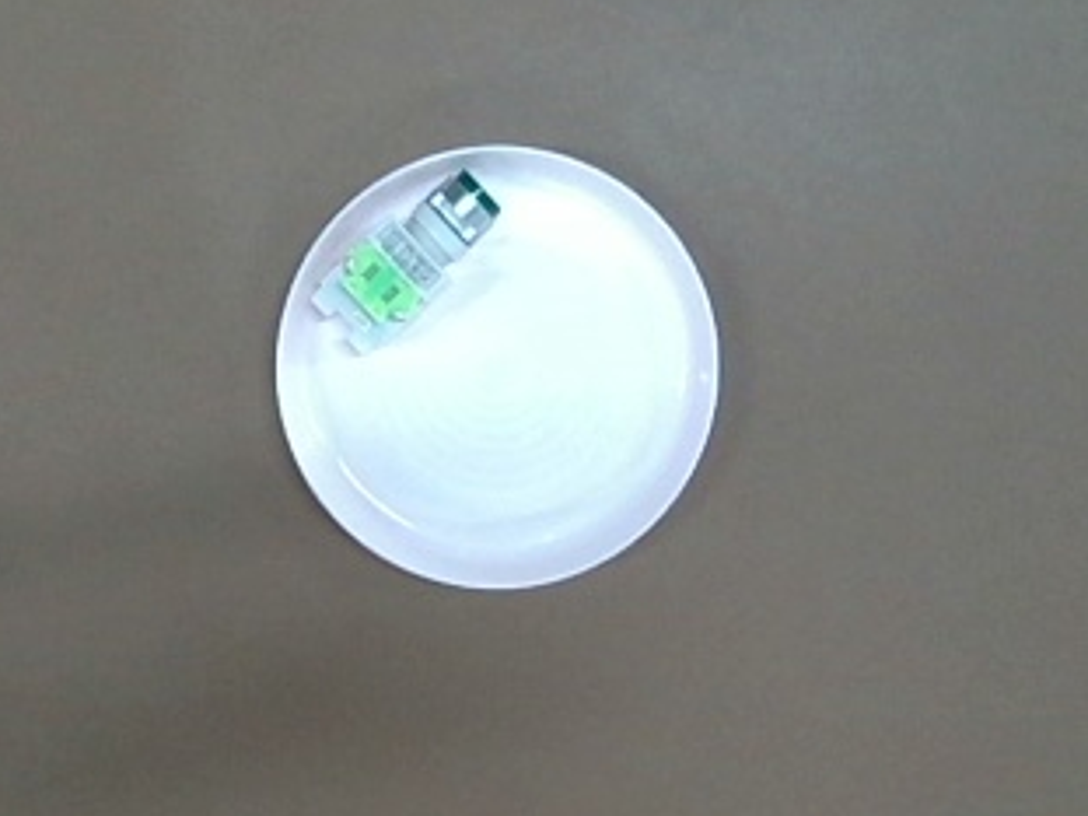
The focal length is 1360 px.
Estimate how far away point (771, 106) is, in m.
0.560
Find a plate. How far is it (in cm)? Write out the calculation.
Location: (505, 446)
Opposite edges: (496, 148), (496, 586)
Apparent size = 586 − 148 = 438 px
Actual size ≈ 18.4 cm
Distance from the camera = focal length × actual size / apparent size = 1360 × 18.4 / 438 = 57.1 cm
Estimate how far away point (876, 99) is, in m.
0.557
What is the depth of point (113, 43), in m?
0.567
